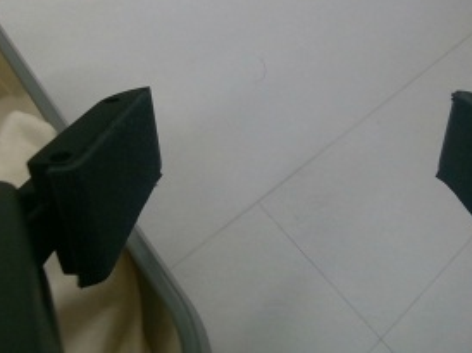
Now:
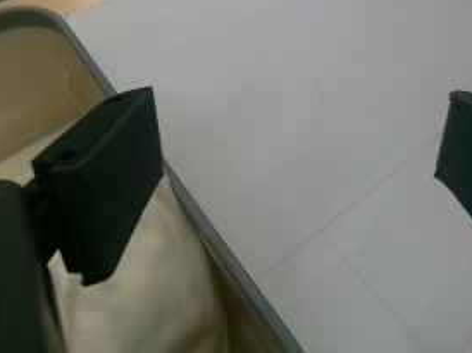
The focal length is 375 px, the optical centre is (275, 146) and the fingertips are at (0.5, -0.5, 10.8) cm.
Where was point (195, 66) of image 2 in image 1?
[133, 41]
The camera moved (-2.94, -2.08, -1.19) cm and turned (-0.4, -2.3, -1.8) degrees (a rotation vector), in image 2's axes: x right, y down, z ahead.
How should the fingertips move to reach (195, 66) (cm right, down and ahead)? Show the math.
In image 1: (133, 41)
Lens distortion: small
Without the rotation = (133, 41) rotated by (0.4, 2.3, 1.8) degrees = (153, 36)
Shift in x = 153 - 195 = -42 px
Pixels from centre = 153 - 275 = -122 px
Depth = (focal length * move right - pixels from centre * move ahead) / shift = (375 * (-2.94) - (-122) * (-1.19)) / (-42) = (-1102.5 - 145.18) / (-42) = -1247.68 / (-42) = 29.7 cm
Right of the camera = (x - centre x) * depth / focal length = (195 - 275) * 29.7 / 375 = -6.3 cm
Down from the camera = (y - centre y) * depth / focal length = (66 - 146) * 29.7 / 375 = -6.3 cm
Offset = (right, down, depth) - fingertips = (-6.3, -6.3, 29.7) - (0.5, -0.5, 10.8) = (-6.8, -5.8, 18.9) cm
Between the fingers? no
